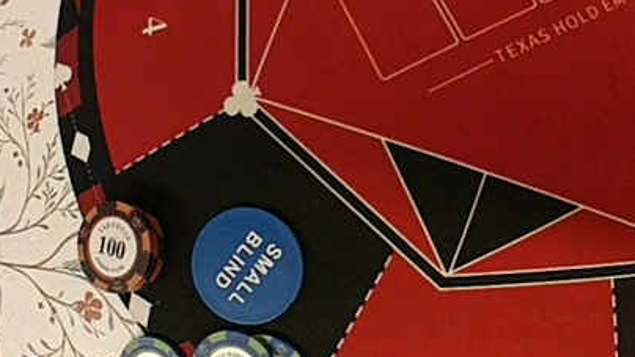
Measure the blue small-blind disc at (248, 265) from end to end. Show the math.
Physical size: about 4.8 cm
Edge pixels: (248, 206), (248, 324)
Size in the image = 324 - 206 = 118 px
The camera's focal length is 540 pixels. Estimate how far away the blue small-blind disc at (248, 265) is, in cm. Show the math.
Distance = focal length * physical size / size in the image = 540 * 4.8 / 118 = 22.0 cm
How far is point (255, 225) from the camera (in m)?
0.215
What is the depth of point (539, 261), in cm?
19.2
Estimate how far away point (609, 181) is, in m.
0.187
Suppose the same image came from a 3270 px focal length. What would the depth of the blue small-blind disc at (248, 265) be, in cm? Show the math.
Distance = focal length * physical size / size in the image = 3270 * 4.8 / 118 = 133.0 cm
